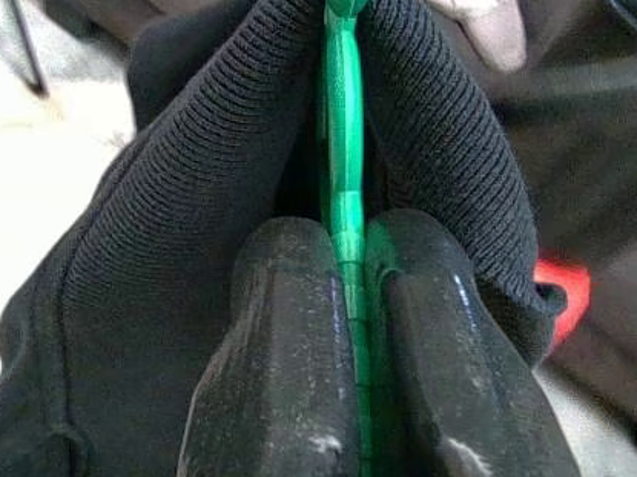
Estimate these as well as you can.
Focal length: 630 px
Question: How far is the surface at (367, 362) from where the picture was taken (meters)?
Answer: 0.073 meters.

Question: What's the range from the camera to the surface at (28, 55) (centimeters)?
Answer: It's 108.7 centimeters away.

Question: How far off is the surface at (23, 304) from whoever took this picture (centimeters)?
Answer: The surface at (23, 304) sits about 15.1 centimeters away.

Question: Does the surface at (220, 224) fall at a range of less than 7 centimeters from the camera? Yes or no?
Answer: No.

